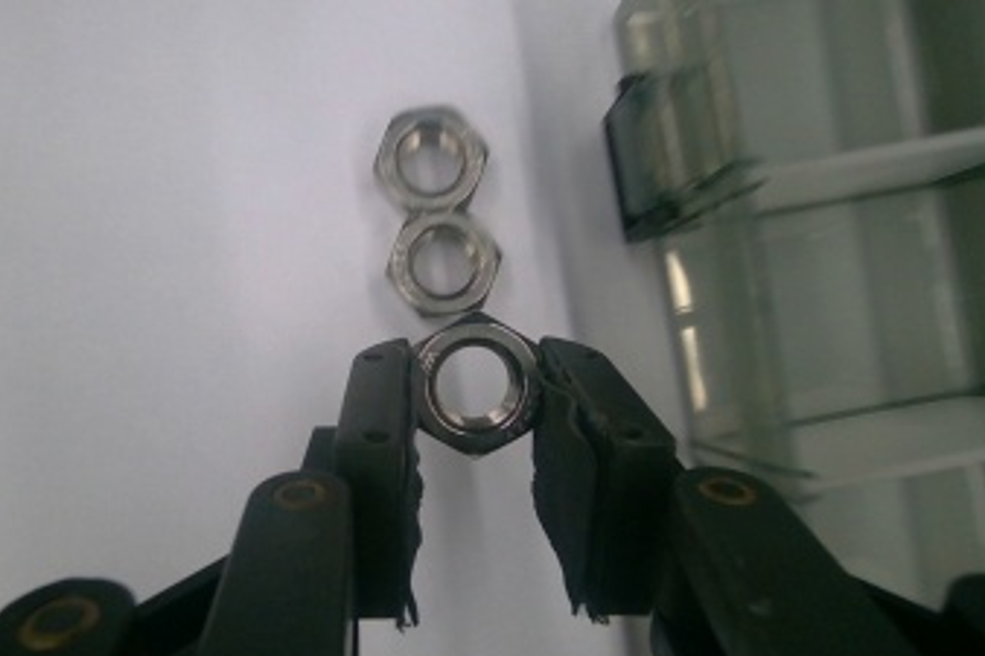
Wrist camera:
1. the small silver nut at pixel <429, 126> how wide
I'd put it at 22 mm.
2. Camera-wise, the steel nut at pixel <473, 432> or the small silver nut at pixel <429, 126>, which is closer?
It's the steel nut.
